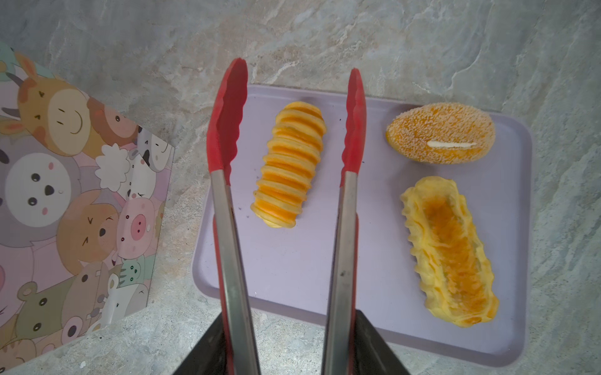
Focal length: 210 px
Scanning the image from left to right, is the ridged loaf at (289, 165) passed before the seeded bun?
[A] yes [B] no
A
If you slide a sheet of paper up over the printed photo from its bottom edge, which of the frilled yellow loaf at (450, 256) or the ridged loaf at (289, 165) gets hidden first?
[A] the frilled yellow loaf [B] the ridged loaf
A
Would a sideways shift to the camera's right take the gripper toward or away from the seeded bun?
[A] toward [B] away from
A
If this camera image were flipped horizontally twice, which side of the ridged loaf at (289, 165) would the frilled yellow loaf at (450, 256) be on: right or left?
[A] right [B] left
A
